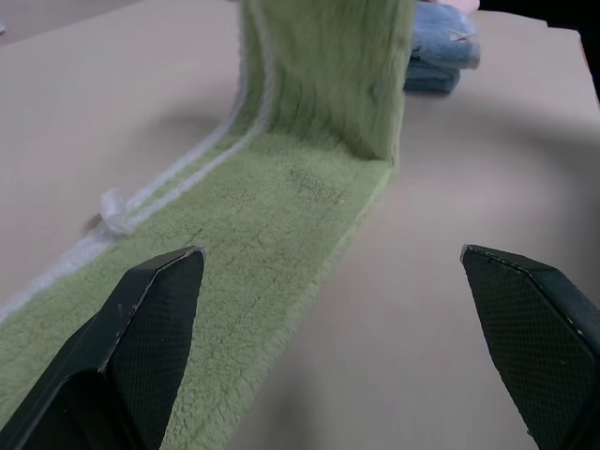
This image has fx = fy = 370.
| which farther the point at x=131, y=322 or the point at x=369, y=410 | The point at x=369, y=410. |
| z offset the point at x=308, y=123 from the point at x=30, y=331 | 4.2 inches. |
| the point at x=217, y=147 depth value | 9.5 inches. |
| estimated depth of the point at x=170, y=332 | 3.0 inches. |
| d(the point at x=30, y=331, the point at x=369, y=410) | 5.2 inches. |
